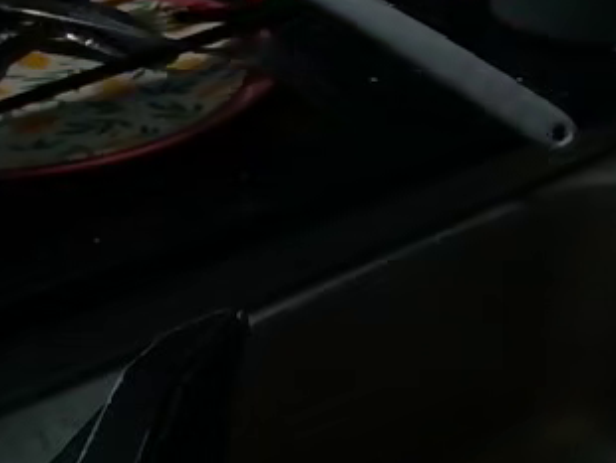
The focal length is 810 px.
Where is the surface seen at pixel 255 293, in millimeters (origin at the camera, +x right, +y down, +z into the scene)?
(-19, 23, 309)

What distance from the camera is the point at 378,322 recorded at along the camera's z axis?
346 millimetres

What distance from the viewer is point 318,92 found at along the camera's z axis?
0.396 metres

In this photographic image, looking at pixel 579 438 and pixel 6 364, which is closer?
pixel 6 364

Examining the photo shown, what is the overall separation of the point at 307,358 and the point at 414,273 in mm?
60

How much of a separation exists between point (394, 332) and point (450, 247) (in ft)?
0.149

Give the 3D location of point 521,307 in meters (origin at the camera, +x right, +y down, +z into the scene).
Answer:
(0.110, 0.039, 0.404)

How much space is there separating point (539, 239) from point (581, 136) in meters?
0.062

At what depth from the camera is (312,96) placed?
15.42 inches

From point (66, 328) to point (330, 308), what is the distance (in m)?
0.101

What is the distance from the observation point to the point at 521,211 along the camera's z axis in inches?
14.75

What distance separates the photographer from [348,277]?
12.89 inches

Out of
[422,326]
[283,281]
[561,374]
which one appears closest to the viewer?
[283,281]

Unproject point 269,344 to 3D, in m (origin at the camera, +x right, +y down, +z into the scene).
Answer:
(-0.014, 0.043, 0.311)

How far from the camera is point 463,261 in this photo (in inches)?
14.30

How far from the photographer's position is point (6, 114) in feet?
1.150

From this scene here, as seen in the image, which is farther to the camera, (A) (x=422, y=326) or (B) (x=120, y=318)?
(A) (x=422, y=326)

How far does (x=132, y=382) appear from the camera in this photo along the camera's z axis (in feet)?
0.290

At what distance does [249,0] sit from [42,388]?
0.283m

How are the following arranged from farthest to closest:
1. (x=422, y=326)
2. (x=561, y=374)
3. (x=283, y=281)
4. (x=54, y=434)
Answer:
1. (x=561, y=374)
2. (x=422, y=326)
3. (x=283, y=281)
4. (x=54, y=434)

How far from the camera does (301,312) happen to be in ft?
1.035

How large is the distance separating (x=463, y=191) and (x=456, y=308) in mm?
57

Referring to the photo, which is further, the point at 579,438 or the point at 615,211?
the point at 579,438
